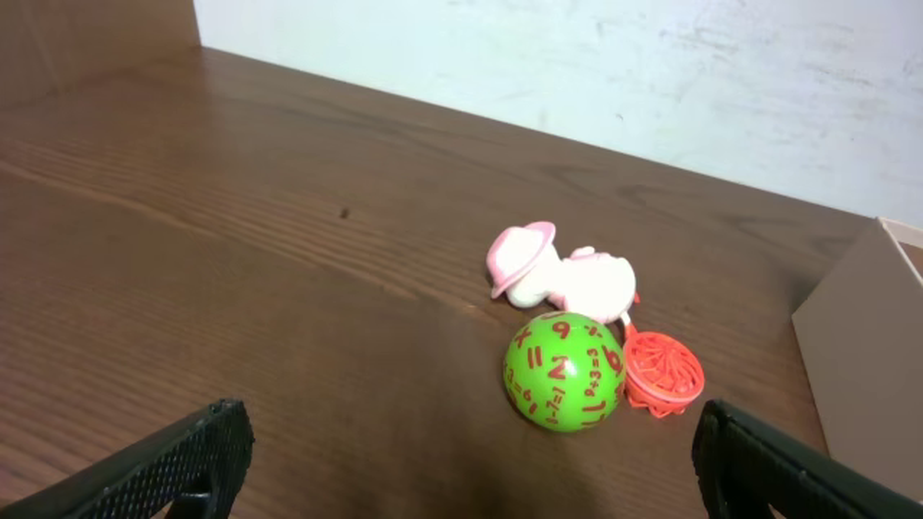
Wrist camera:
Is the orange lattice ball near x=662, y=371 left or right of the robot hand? right
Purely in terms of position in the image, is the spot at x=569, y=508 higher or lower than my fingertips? lower
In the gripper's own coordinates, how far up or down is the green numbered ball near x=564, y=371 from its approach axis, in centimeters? down 8.1 cm
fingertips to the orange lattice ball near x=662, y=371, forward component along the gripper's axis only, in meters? approximately 0.156 m
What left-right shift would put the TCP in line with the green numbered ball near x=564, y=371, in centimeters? right 5.1 cm
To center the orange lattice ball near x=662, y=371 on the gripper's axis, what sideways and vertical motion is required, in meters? right 0.122 m, down 0.115 m
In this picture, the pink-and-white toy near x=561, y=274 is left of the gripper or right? right
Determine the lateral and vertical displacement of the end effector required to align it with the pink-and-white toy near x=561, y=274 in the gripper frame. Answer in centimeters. right 6.9 cm, down 8.2 cm
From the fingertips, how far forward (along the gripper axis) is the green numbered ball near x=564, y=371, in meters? approximately 0.115 m
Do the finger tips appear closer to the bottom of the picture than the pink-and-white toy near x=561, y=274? yes
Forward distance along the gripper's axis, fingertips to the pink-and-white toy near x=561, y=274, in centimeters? approximately 22.1 cm
